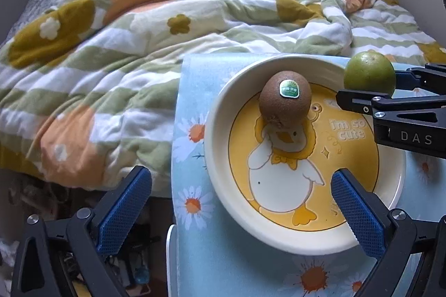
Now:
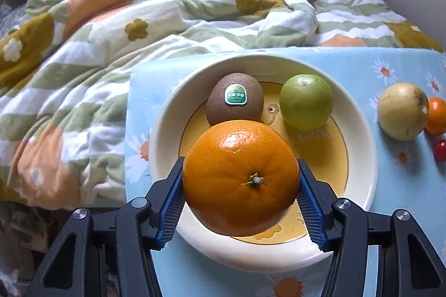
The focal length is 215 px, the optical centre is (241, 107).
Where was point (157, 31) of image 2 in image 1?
[199, 27]
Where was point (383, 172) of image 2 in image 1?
[407, 178]
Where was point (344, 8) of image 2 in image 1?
[378, 25]
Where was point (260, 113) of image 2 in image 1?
[308, 109]
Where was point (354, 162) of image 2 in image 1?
[384, 164]
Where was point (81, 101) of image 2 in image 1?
[117, 86]
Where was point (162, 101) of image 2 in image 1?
[216, 89]
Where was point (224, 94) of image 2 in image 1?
[279, 87]
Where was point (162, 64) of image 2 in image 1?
[213, 57]
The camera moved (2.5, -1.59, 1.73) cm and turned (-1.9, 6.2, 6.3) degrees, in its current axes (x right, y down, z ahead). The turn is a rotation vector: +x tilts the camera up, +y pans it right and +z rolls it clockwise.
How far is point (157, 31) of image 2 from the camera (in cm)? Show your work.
Same point in image 1: (199, 27)
Lens distortion: too large to triangulate
Depth by eye ~ 51.6 cm
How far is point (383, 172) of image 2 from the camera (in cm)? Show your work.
Same point in image 1: (407, 178)
Lens distortion: too large to triangulate
Depth by eye ~ 19.3 cm
